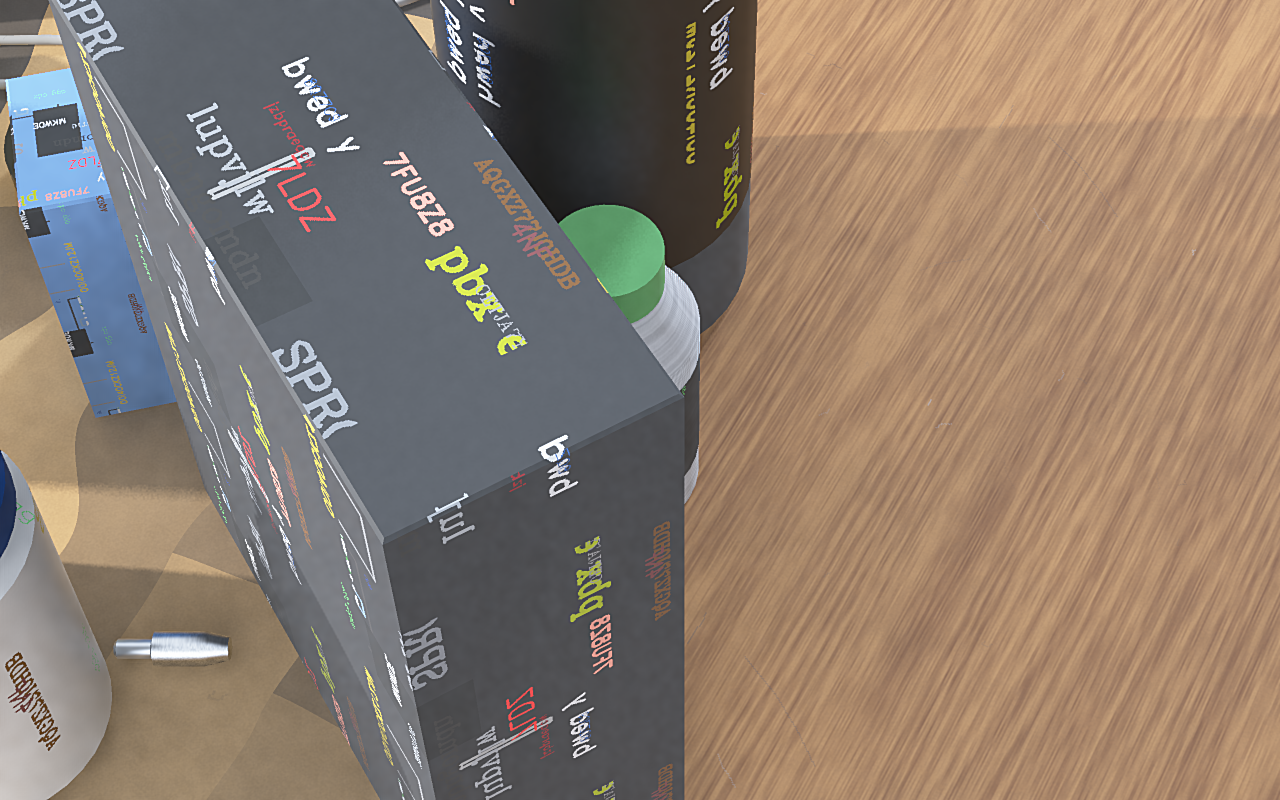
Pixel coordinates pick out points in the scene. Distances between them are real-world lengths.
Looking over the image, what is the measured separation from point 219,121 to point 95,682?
7.46 inches

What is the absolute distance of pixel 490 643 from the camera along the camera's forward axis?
45.9 centimetres

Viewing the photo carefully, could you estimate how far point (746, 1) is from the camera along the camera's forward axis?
0.592 meters

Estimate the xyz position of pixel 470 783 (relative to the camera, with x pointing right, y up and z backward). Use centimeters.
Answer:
(-3.7, -8.4, -50.2)

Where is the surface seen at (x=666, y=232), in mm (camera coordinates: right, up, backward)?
(7, 47, -635)

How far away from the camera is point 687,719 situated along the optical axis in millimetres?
613

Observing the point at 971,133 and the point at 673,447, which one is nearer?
the point at 673,447

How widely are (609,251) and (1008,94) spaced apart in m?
0.215

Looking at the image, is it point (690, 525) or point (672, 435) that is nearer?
point (672, 435)

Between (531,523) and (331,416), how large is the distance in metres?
0.043

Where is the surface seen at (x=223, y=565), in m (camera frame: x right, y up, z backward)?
(-0.117, -0.047, -0.642)

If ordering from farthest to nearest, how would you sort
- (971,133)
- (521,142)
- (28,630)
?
(971,133) > (521,142) > (28,630)

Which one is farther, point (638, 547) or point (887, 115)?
point (887, 115)

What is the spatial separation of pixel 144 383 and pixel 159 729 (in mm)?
107

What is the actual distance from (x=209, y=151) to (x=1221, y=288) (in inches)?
13.81

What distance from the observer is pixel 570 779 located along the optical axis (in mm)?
528

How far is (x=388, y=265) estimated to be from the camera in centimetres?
44.6

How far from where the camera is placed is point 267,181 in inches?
18.07

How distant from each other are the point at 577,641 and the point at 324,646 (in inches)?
4.12

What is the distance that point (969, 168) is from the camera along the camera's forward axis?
2.370 feet

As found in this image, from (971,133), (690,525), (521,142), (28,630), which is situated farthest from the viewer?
(971,133)

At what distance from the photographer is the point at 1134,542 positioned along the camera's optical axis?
64.3 centimetres

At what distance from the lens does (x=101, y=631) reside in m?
0.631
